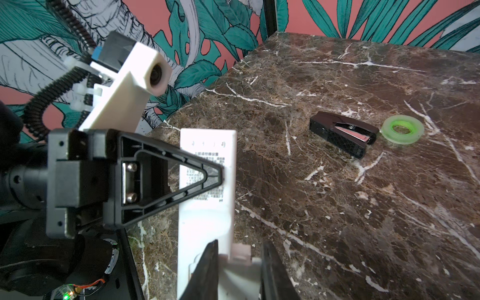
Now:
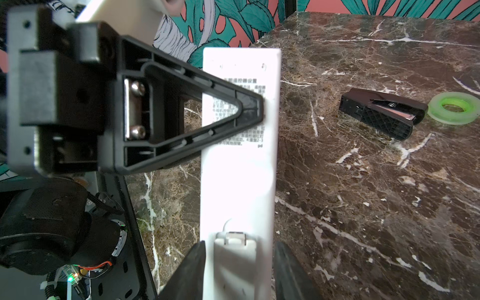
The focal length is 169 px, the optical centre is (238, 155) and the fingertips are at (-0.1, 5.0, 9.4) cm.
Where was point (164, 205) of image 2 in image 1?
[154, 222]
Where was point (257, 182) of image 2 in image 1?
[218, 226]
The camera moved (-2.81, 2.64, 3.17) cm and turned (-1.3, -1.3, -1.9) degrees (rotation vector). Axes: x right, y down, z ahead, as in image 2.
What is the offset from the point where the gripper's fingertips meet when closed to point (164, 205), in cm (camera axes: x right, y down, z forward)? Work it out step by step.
Match in image 1: (154, 222)
Lens distortion: small
Corrected for the turn = (154, 222) rotated by (1.3, 1.3, 1.9) degrees = (157, 214)
Shift in y = 214 - 205 = 9 px, too small to triangulate
Estimated depth ≈ 30.0 cm
Right of the camera ≈ -13.0 cm
Down from the camera ≈ 8.3 cm
From the fingertips = (right, down, depth) - fingertips = (-13.0, 8.3, 30.0) - (-0.1, 5.0, 9.4) = (-12.9, 3.3, 20.6) cm
Would the fingertips close on that exact spot? no
